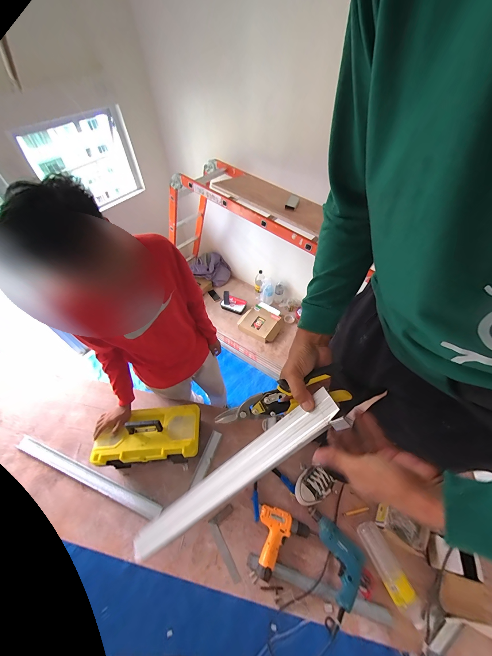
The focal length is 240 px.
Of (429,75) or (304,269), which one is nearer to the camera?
(429,75)

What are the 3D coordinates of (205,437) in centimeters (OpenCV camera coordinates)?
(-18.3, 49.8, 108.9)

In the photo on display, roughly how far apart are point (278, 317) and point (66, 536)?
5.761 feet

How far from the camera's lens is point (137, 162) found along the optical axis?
1755 mm

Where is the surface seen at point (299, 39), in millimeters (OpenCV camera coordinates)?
(259, -1408, 1169)

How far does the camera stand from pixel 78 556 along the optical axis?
1303mm

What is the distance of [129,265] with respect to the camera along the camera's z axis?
2.404ft

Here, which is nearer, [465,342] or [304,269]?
[465,342]

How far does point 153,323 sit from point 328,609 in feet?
3.685

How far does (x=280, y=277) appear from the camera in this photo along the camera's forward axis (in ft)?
7.049

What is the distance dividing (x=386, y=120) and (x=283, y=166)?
1406mm

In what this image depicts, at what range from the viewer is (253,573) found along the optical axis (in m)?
0.831

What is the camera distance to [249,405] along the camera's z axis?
0.433 metres

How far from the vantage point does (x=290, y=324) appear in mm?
2150

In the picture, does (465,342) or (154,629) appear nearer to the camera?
(465,342)

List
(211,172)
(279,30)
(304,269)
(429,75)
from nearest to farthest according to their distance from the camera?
(429,75) < (279,30) < (211,172) < (304,269)

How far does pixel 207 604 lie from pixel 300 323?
5.515ft

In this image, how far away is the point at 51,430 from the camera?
1.107m

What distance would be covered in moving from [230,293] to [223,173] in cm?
99.4

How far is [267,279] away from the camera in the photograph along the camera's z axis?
2.130 m

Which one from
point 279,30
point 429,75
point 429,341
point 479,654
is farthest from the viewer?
point 279,30

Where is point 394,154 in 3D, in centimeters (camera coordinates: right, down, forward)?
(13.4, -15.7, 21.7)

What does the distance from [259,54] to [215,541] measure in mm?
2102
